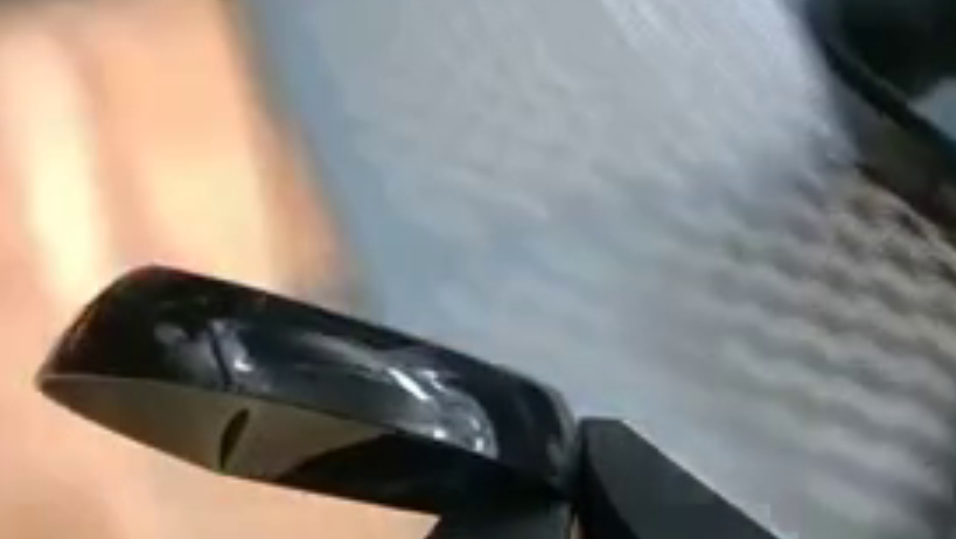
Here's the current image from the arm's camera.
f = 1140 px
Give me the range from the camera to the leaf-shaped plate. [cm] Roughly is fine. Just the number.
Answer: 10
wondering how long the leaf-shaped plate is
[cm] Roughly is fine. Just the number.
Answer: 5
